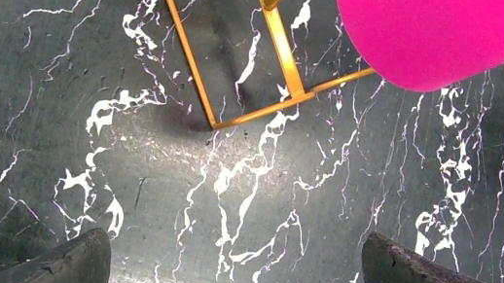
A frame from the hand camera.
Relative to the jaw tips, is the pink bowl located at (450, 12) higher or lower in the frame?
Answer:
The pink bowl located at (450, 12) is higher in the frame.
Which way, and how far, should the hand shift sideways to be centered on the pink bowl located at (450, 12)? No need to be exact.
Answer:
Approximately 8 centimetres right.
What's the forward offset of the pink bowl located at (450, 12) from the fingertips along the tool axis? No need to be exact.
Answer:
Estimated 6 centimetres.
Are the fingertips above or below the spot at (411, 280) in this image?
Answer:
In the image, the fingertips are above the spot at (411, 280).
